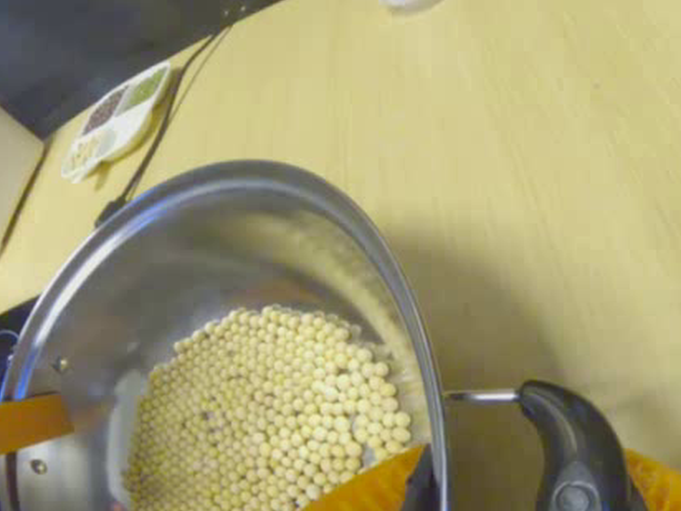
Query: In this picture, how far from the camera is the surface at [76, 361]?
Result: 0.29 m
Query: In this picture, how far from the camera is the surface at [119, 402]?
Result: 0.30 m
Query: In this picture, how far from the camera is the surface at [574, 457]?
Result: 0.11 m
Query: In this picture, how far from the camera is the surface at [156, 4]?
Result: 0.62 m
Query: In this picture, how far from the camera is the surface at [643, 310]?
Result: 0.22 m
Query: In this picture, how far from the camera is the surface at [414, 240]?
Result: 0.31 m
